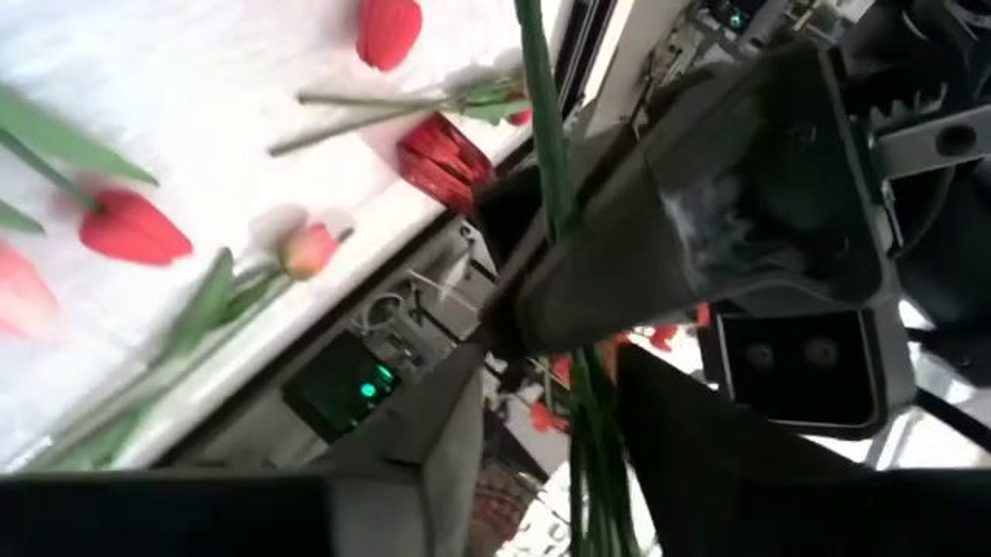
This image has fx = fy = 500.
(1) To approach the red tulip at 129,232 from its side facing toward the gripper, should you come in from the left or right, in the camera's view?
Solution: right
(2) If each object's y is its pixel distance from the top edge of the image, which is nearer zero, the red tulip at 129,232 or the leaf at 28,123?
Solution: the leaf
